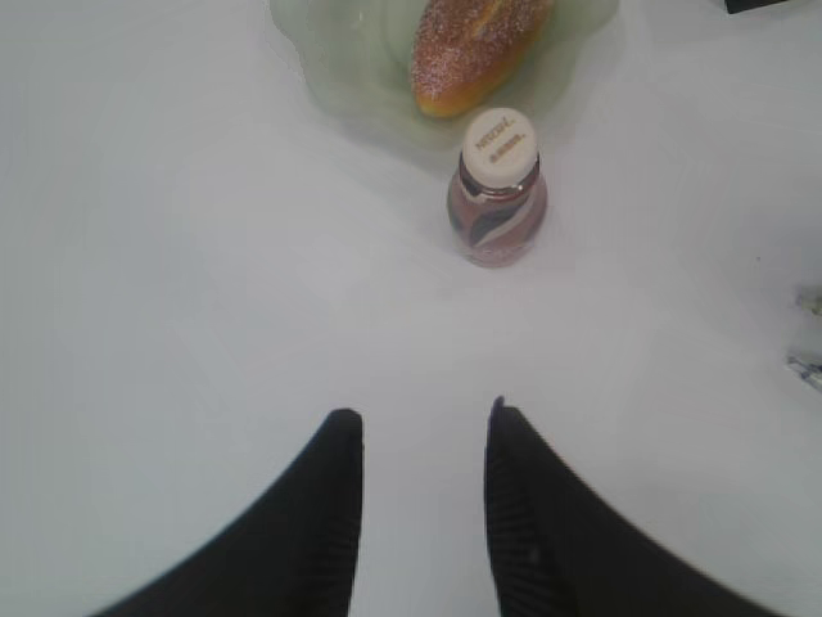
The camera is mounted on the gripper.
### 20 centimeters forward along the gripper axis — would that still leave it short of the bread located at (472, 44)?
Yes

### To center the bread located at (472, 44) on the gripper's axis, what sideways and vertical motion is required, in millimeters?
Right: 32 millimeters and up: 72 millimeters

